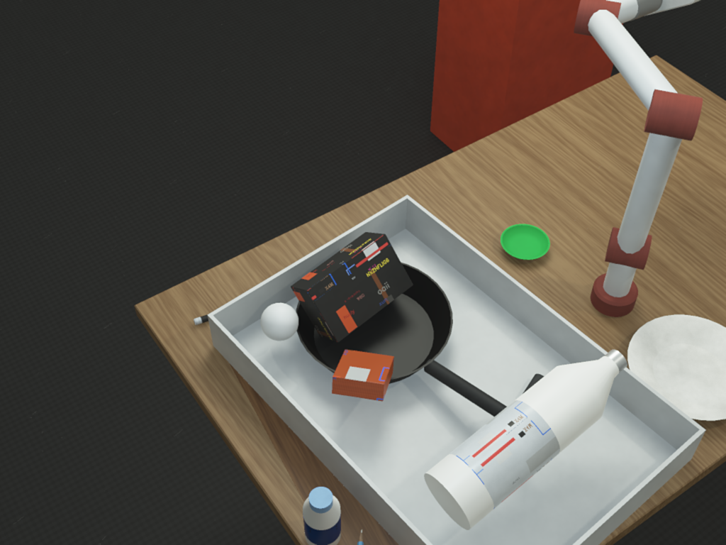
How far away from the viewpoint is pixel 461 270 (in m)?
1.565

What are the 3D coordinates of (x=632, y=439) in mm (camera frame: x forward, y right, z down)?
(1363, 383, 238)

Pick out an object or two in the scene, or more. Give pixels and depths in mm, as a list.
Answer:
- box (352,286): 1426 mm
- bottle (322,517): 1198 mm

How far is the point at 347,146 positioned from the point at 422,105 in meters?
0.292

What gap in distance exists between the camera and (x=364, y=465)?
133.3cm

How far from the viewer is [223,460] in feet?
6.770

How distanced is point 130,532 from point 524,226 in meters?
1.017

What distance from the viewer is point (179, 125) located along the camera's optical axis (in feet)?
9.227

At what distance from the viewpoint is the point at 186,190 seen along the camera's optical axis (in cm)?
262.7

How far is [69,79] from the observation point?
9.707 feet

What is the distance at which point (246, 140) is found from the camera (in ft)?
9.083

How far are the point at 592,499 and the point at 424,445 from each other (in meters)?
0.240

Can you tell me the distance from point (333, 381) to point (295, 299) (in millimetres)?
246

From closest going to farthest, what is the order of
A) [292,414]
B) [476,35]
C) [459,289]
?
[292,414]
[459,289]
[476,35]

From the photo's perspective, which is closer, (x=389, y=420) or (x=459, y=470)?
(x=459, y=470)

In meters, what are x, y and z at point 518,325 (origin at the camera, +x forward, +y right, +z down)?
(1.501, 0.244, 0.083)

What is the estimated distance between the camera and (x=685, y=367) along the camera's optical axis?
1.447m

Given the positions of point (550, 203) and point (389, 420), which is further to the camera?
point (550, 203)
